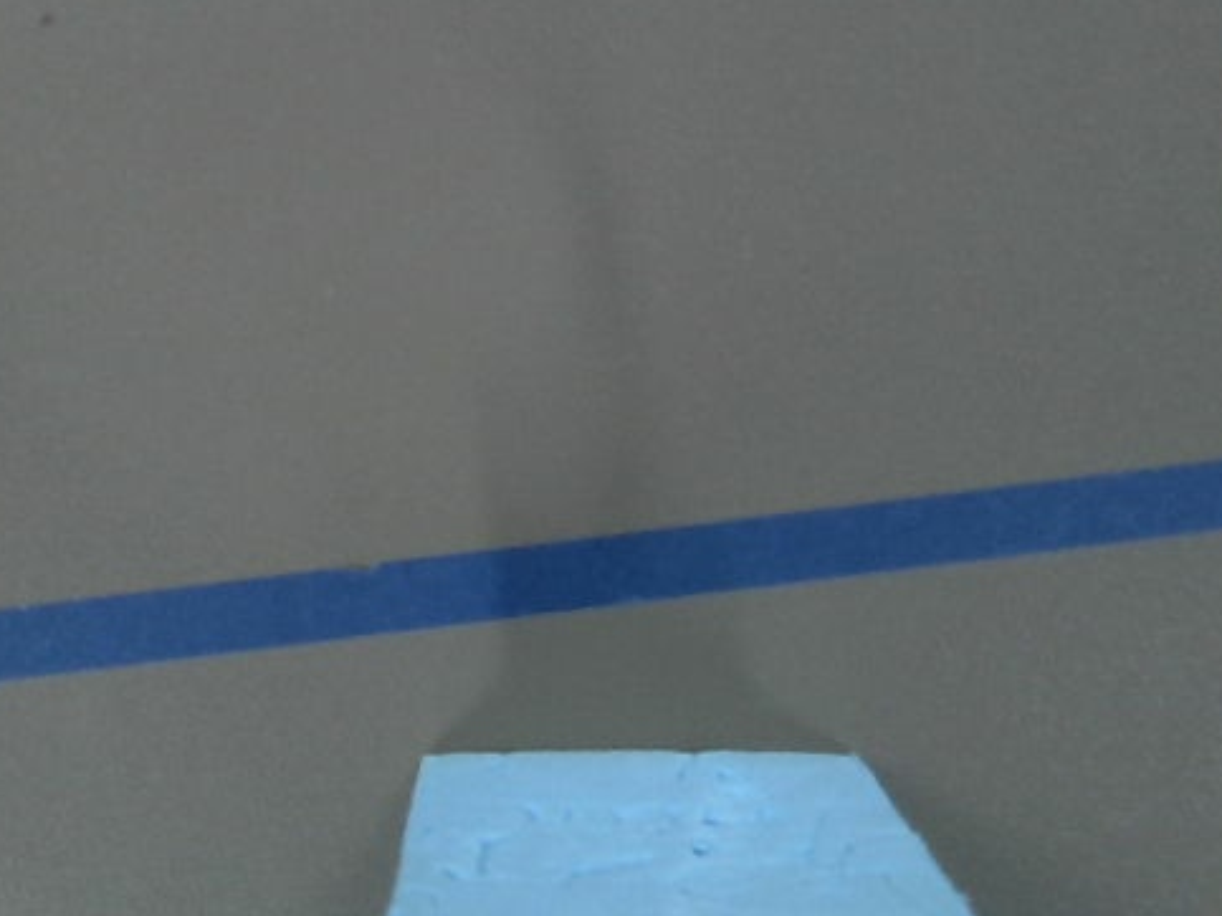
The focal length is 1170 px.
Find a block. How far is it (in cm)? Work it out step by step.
Pixel: (648, 894)
Edges: (393, 895), (960, 895)
Apparent size = 960 − 393 = 567 px
Physical size ≈ 6.0 cm
Depth = focal length × physical size / apparent size = 1170 × 6.0 / 567 = 12.4 cm
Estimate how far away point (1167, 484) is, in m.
0.165
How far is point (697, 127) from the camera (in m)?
0.158
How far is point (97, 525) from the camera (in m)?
0.161
